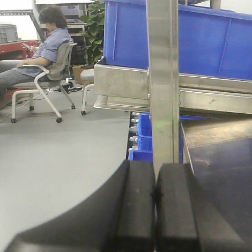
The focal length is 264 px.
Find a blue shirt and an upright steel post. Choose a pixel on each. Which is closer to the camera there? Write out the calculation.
Blue shirt: at (51, 47), depth ≈ 248.6 cm
Upright steel post: at (163, 80), depth ≈ 56.7 cm
Comparison: 56.7 < 248.6
Answer: upright steel post
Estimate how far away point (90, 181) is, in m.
1.59
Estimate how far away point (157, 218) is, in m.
0.08
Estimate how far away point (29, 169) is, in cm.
174.8
